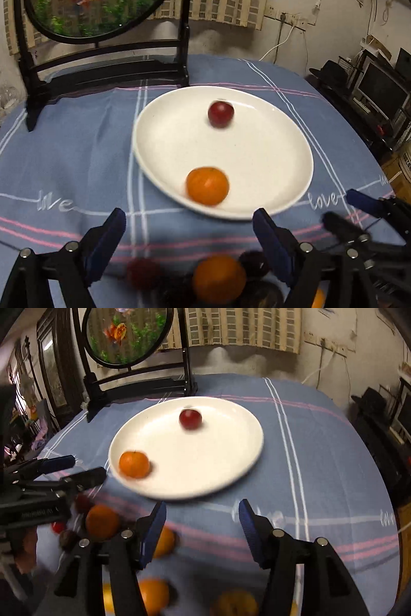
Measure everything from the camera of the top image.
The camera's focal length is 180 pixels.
A grasp on the red plum @ (x=220, y=114) requires a jaw opening of about 3.9 cm.
The mandarin @ (x=207, y=186) and the white plate @ (x=292, y=138) are 18.5 cm apart.
